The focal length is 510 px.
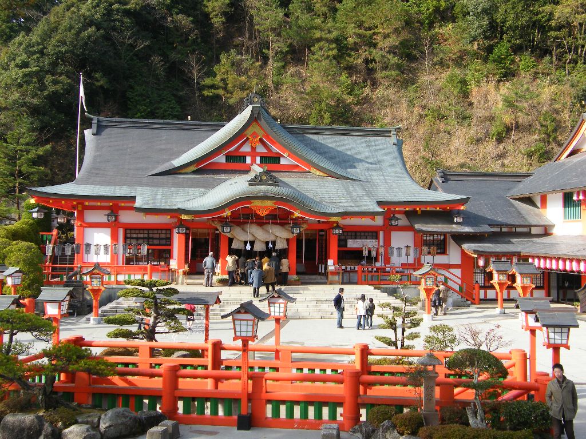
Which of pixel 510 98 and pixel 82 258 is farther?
pixel 510 98

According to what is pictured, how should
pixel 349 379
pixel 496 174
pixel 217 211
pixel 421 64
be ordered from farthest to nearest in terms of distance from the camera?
pixel 421 64 > pixel 496 174 > pixel 217 211 > pixel 349 379

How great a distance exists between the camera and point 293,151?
76.9ft

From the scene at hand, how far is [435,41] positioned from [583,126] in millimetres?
27828

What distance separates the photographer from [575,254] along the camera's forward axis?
18.7m

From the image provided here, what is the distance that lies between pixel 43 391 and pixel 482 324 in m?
13.3

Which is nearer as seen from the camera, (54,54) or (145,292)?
(145,292)

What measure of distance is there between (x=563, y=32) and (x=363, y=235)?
31898mm

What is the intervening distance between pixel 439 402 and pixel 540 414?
137 cm

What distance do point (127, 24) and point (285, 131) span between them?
25.5 meters

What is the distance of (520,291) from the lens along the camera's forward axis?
1479cm

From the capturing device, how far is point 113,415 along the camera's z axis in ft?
24.6

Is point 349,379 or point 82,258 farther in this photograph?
point 82,258

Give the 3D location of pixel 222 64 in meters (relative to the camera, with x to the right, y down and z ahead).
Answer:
(-5.86, -12.99, 42.91)

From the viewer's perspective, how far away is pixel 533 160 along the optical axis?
122 feet

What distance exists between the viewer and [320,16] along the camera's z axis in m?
48.2

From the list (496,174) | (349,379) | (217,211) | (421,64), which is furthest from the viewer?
(421,64)

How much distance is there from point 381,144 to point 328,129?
303cm

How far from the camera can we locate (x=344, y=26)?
152 ft

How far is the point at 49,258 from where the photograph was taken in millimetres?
20406

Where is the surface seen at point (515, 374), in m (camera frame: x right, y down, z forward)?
(3.68, 2.56, 8.46)

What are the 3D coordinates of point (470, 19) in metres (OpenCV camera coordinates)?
(15.75, -17.83, 45.62)

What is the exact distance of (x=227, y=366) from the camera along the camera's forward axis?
34.4 ft
